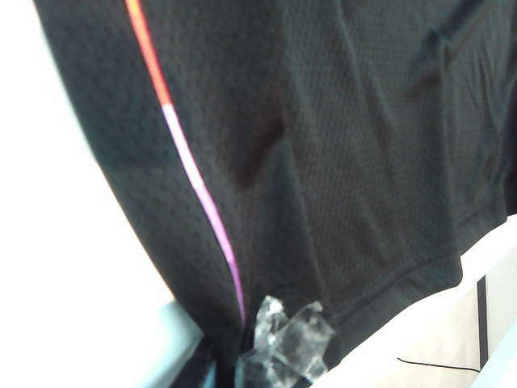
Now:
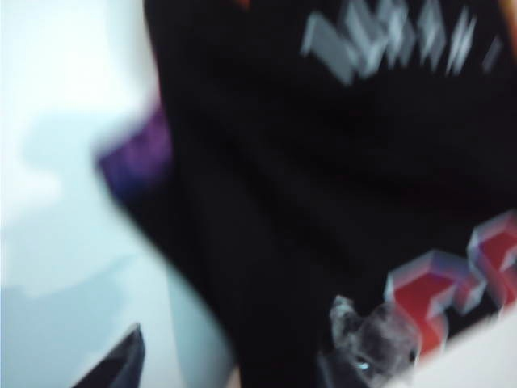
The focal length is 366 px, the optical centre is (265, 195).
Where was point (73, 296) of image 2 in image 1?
out of view
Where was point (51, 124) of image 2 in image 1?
out of view
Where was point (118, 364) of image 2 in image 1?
on the gripper
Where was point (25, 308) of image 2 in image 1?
out of view
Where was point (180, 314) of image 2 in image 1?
out of view
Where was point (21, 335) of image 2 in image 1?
out of view
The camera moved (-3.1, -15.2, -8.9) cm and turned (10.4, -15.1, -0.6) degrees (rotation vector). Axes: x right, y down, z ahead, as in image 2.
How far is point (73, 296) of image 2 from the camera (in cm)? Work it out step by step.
In image 1: out of view, so can't triangulate
Depth ≈ 14.5 cm
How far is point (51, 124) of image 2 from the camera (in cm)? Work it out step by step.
In image 1: out of view, so can't triangulate
Depth ≈ 15.0 cm
